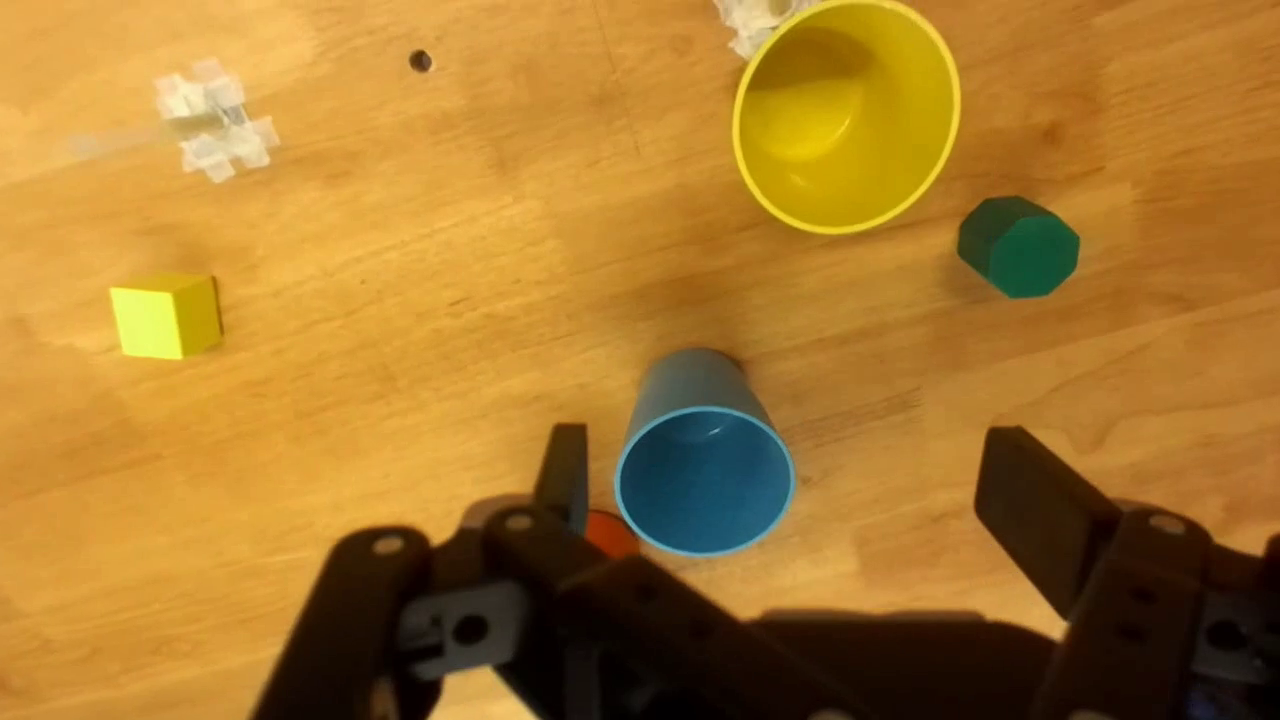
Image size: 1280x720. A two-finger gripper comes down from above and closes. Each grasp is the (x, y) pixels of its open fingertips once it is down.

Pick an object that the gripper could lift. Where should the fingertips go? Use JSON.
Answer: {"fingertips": [[601, 463], [801, 439]]}

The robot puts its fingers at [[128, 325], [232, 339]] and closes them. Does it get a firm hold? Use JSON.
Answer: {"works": true}

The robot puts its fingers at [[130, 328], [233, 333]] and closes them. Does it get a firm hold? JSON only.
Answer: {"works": true}

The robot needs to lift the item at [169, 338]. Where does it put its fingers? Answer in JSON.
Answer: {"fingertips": [[139, 244], [225, 362]]}

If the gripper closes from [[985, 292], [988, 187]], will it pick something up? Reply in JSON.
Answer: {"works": true}

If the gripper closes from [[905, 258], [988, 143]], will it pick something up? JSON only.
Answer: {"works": false, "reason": "misses"}

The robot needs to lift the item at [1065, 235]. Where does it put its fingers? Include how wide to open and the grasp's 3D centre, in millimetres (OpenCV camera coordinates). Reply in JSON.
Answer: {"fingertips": [[962, 292], [1049, 182]], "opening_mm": 59, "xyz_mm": [166, -58, 338]}

